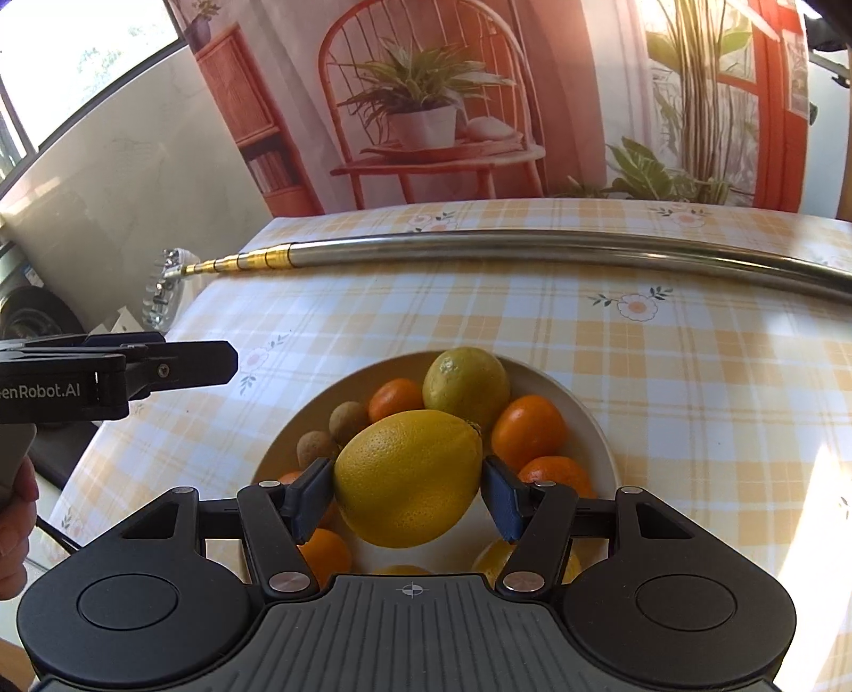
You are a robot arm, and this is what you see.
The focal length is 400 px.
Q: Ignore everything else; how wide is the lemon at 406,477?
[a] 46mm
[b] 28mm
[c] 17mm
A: a
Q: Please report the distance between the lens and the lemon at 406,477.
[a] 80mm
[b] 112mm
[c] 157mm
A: b
